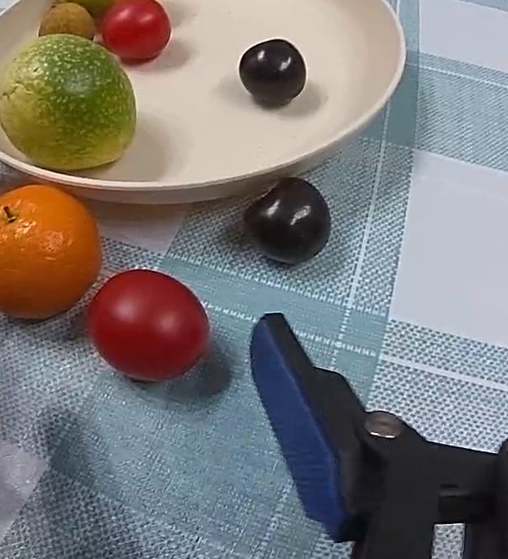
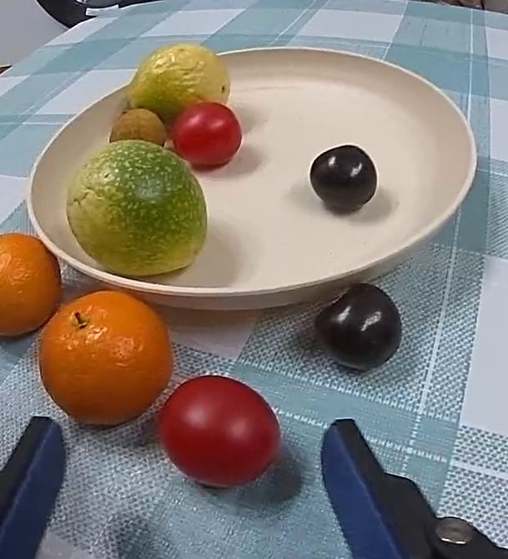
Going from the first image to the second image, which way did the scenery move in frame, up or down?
Down
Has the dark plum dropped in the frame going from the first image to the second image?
Yes
